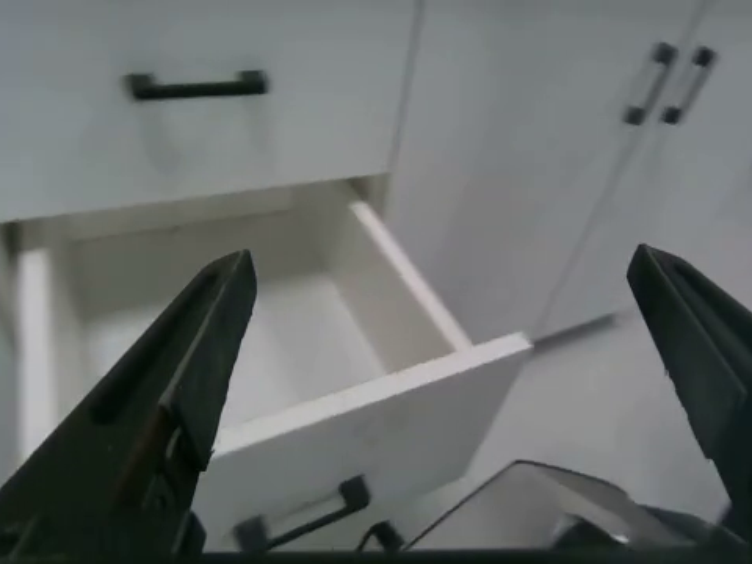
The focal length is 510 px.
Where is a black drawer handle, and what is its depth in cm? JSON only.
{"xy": [146, 91], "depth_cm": 37.2}
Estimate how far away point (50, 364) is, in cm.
35.5
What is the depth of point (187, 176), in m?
0.45
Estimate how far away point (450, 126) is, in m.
0.56
